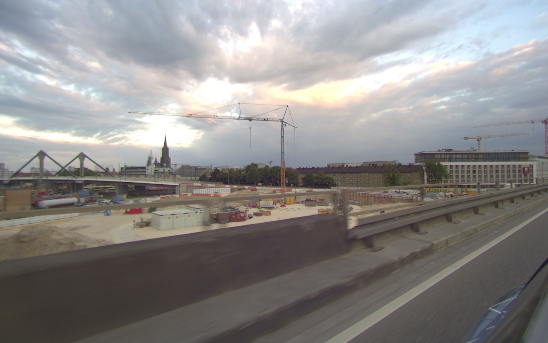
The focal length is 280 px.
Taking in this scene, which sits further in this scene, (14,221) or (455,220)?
(14,221)

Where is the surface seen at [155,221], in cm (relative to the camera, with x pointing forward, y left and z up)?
(5528, 2245, -994)

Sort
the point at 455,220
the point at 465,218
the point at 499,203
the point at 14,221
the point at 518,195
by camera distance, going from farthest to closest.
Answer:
1. the point at 14,221
2. the point at 518,195
3. the point at 499,203
4. the point at 465,218
5. the point at 455,220

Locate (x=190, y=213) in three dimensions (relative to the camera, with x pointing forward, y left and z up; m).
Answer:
(56.23, 15.89, -8.73)

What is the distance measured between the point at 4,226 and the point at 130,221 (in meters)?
28.8

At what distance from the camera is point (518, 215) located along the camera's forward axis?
9544 mm

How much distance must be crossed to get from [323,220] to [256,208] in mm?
24965

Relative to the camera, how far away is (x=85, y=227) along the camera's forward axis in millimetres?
61125

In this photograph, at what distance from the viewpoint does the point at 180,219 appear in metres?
55.0

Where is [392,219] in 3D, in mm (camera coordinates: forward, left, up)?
(59994, -25957, -10519)

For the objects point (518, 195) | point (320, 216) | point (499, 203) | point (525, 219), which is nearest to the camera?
point (525, 219)

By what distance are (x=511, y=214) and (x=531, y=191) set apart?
8.39 meters

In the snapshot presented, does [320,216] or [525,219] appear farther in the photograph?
[320,216]

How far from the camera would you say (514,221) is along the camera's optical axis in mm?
8538

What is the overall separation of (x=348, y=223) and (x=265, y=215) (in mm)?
18663

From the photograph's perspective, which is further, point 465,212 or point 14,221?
point 14,221

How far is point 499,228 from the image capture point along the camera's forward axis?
24.1 feet

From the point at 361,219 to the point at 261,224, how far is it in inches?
903

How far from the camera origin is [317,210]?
230ft

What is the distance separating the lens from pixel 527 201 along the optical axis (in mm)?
12400

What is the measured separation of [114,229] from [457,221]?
203ft

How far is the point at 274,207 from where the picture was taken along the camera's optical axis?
72.9 m

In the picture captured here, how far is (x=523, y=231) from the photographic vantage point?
23.1ft
